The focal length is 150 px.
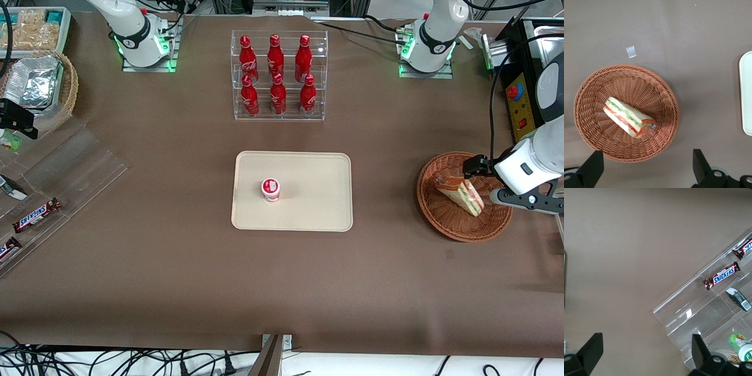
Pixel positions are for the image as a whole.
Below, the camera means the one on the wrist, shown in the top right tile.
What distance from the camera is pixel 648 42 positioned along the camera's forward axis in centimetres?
43.0

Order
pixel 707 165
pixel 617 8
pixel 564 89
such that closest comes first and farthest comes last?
pixel 707 165 < pixel 617 8 < pixel 564 89

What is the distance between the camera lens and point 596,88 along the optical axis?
42.6cm

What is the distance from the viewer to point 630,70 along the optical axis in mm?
384

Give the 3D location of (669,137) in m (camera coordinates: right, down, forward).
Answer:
(0.031, 0.121, 0.422)

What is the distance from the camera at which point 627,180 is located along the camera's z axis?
539 millimetres

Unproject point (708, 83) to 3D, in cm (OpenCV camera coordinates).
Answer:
(15.2, -3.2, 45.6)

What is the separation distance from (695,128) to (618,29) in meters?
0.38

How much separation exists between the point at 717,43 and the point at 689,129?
0.28 metres

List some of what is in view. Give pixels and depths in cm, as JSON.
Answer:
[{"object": "sandwich", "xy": [628, 116], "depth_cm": 38.7}, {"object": "round reddish-brown wicker basket", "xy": [590, 98], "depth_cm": 42.9}]

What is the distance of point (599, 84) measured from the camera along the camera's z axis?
422 millimetres

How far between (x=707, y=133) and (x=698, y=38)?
296 mm

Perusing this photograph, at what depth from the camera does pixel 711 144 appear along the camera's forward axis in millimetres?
500

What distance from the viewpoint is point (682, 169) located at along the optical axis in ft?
1.72

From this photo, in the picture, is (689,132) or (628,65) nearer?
(628,65)

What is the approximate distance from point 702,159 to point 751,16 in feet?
1.47

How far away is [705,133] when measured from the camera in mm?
491
